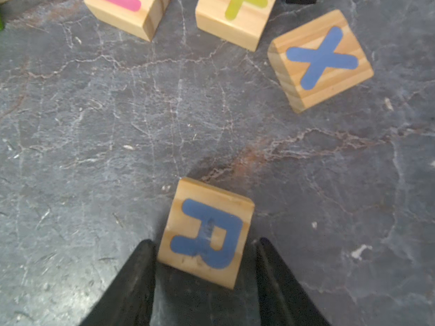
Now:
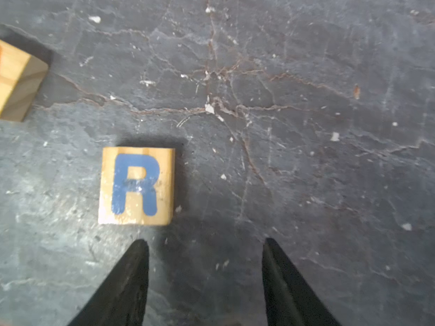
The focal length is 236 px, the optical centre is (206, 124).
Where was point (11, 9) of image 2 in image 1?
out of view
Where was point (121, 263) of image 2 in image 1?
on the gripper
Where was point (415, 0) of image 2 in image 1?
[163, 173]
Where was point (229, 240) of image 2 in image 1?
out of view
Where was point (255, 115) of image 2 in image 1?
out of view
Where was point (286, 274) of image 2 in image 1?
on the gripper
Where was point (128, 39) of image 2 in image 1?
out of view
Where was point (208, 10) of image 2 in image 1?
out of view
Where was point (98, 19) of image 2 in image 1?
out of view
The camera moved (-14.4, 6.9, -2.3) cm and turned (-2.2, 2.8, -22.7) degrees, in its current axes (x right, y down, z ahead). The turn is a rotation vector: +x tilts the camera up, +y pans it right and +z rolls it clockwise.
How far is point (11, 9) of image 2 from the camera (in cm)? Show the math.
In image 1: out of view, so can't triangulate
Depth by eye ~ 11.9 cm
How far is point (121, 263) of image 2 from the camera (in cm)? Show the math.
In image 1: it moves with the camera, so can't triangulate
Depth by eye ~ 8.1 cm
